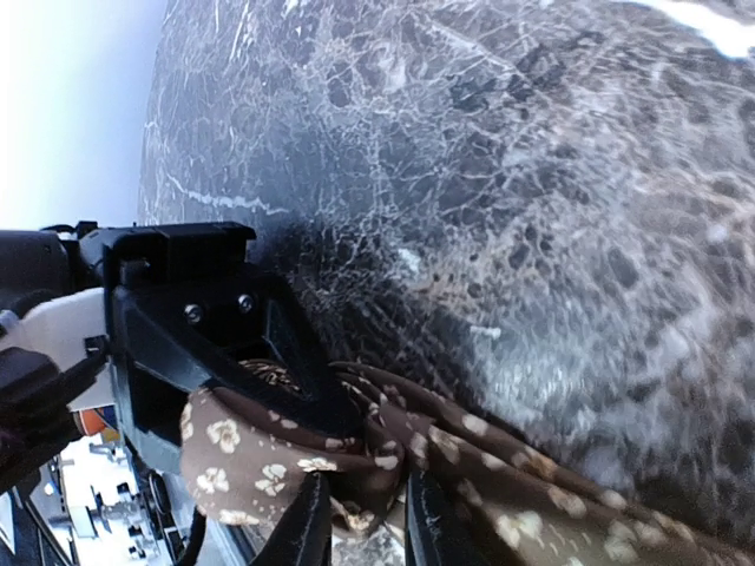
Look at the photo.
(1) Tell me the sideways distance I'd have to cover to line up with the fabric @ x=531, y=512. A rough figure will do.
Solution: Roughly 3 cm to the right for the fabric @ x=531, y=512.
